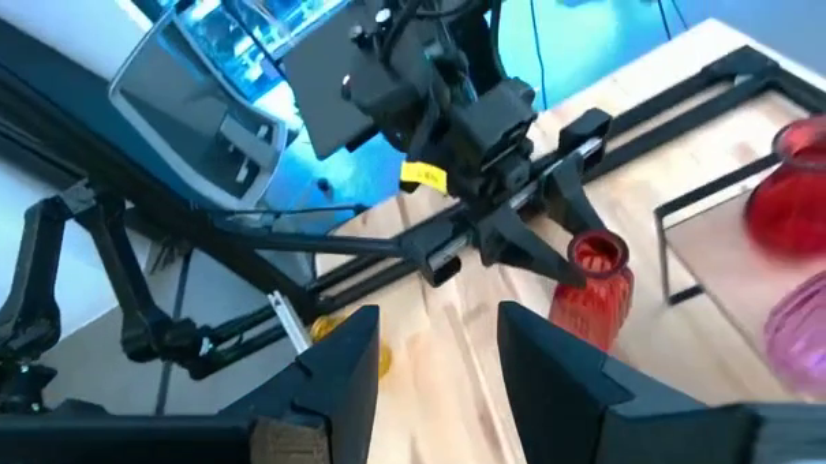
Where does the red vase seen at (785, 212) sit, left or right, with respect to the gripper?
Right.
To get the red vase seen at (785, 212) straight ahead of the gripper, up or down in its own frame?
Down.
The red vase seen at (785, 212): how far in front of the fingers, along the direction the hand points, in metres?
0.206 metres.
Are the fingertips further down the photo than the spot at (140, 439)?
No.
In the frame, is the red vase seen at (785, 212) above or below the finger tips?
Above.
